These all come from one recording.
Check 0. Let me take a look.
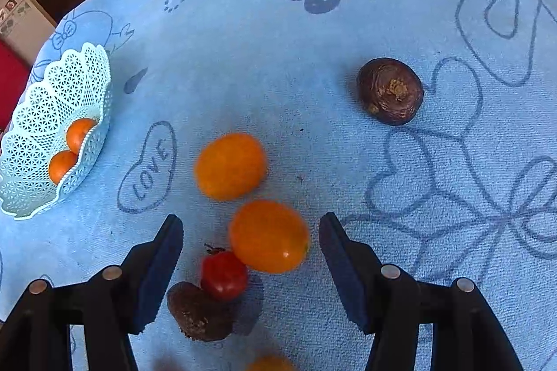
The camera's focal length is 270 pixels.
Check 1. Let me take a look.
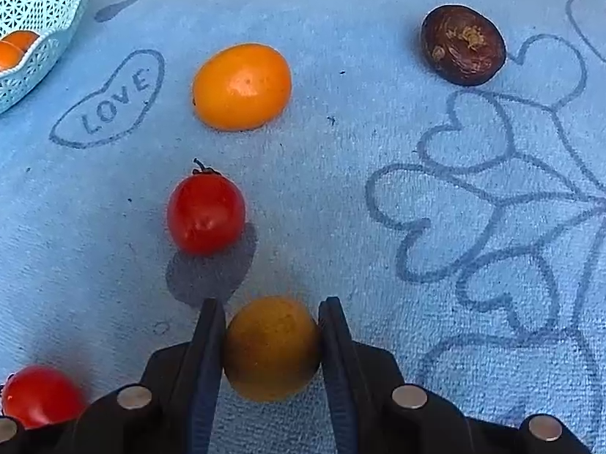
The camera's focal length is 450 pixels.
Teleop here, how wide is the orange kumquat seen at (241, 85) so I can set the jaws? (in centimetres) Something like 4.3 centimeters.
